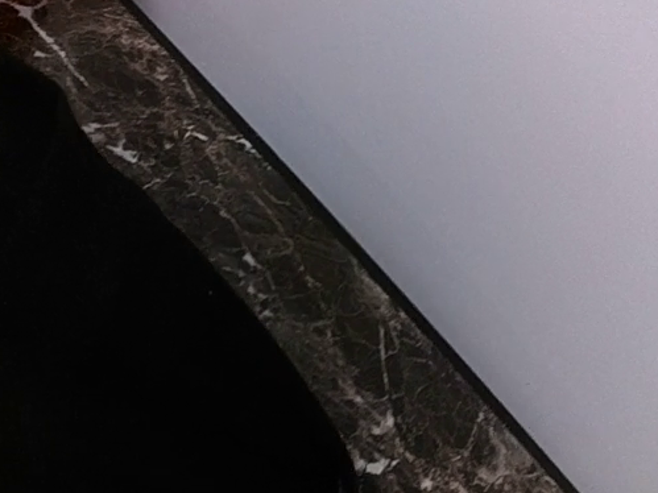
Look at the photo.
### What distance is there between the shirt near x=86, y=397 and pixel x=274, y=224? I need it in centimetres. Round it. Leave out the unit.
15

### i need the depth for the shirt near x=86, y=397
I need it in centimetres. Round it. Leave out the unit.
15

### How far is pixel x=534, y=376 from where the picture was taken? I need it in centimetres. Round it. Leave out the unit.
30

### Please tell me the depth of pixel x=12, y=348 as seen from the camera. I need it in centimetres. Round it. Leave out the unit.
15

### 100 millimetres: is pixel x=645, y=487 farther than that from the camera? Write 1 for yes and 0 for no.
1

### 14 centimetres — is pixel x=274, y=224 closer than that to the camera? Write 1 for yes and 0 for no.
0

